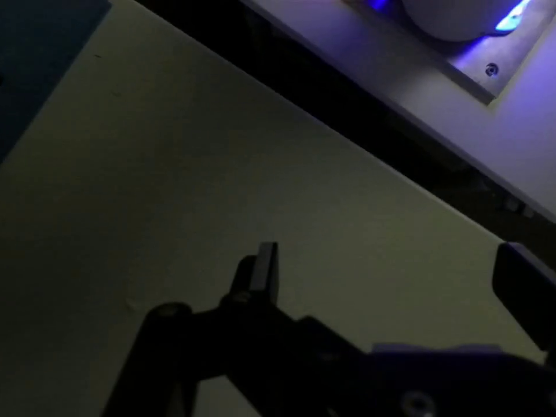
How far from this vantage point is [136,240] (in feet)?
1.202

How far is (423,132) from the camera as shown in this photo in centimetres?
54.2

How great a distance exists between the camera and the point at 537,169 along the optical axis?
500mm

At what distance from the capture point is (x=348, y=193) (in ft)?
1.181

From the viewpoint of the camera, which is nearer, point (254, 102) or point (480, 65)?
point (254, 102)

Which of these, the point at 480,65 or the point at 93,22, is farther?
the point at 480,65

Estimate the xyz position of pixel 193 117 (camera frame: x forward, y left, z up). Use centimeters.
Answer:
(36.5, 7.5, 8.3)

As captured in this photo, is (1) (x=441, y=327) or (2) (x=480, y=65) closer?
(1) (x=441, y=327)

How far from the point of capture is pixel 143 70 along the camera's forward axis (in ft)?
1.204

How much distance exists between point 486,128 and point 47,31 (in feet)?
1.643

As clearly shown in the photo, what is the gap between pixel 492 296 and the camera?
35.5 cm

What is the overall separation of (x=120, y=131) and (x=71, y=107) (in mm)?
48

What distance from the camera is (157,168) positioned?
1.201 feet

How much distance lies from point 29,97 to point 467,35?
1.584 ft

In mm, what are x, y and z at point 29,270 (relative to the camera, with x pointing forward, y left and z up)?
(369, 219, -55)

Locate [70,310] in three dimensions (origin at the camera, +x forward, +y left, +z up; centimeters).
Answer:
(36.8, 18.4, -9.1)

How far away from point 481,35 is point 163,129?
16.11 inches

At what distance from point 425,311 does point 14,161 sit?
15.49 inches

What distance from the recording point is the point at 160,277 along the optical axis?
366 mm

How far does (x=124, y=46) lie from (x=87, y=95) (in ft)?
0.179

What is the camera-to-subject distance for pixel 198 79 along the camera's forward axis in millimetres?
365
